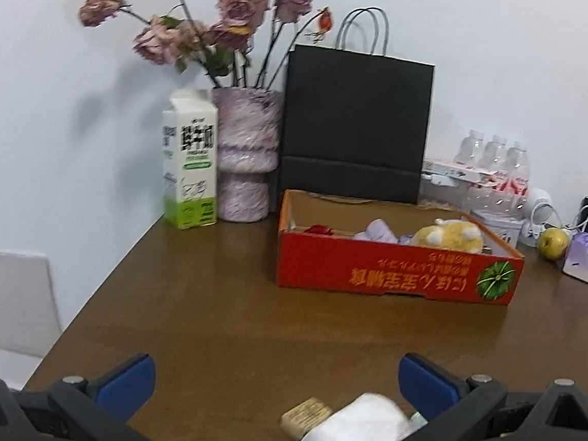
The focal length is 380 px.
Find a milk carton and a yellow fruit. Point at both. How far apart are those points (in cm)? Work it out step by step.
Milk carton: at (190, 123), depth ≈ 57.4 cm
Yellow fruit: at (553, 243), depth ≈ 63.2 cm
Offset across the image ≈ 72.8 cm
Depth offset = 63.2 − 57.4 = 5.8 cm
Straight-line distance = √(offset across the image² + depth offset²) = √(72.8² + 5.8²) = 73.0 cm
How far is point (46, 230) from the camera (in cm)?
81.6
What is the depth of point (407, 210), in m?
0.644
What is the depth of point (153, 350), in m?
0.332
